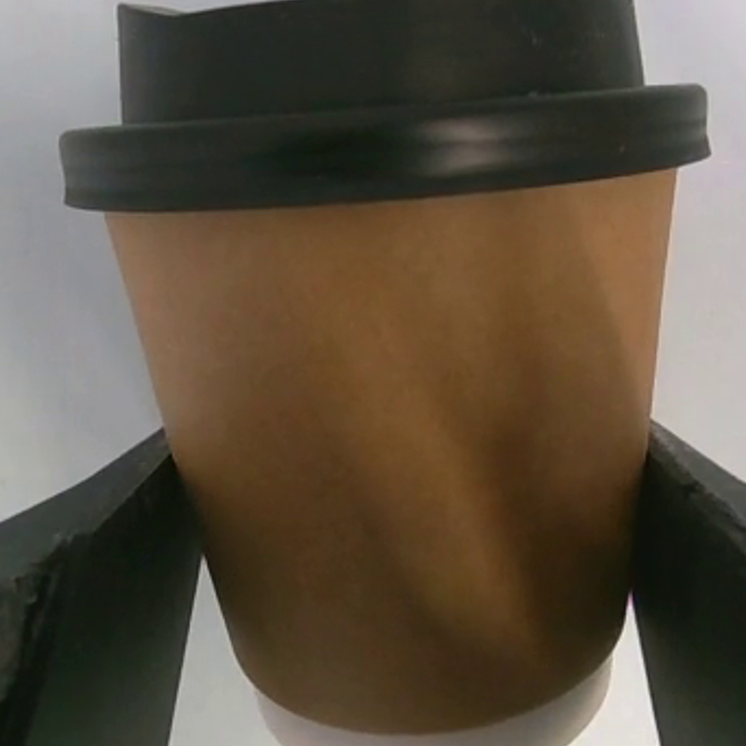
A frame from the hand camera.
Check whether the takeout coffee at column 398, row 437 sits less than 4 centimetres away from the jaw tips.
No
